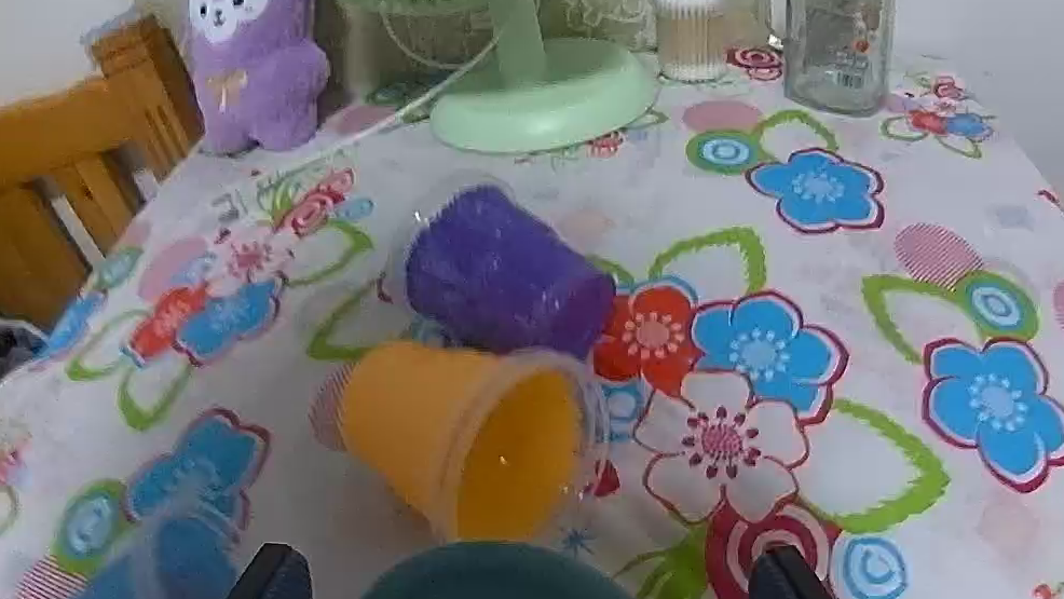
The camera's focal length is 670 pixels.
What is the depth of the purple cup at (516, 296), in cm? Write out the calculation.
Physical span ≈ 9.2 cm
Edges: (421, 226), (590, 352)
Span in the image = √((590 − 421)² + (352 − 226)²) = 211 px
Distance = focal length × physical span ÷ span in the image = 670 × 9.2 ÷ 211 = 29.2 cm
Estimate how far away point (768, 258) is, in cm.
32.3
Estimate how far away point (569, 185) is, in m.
0.399
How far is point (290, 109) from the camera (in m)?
0.499
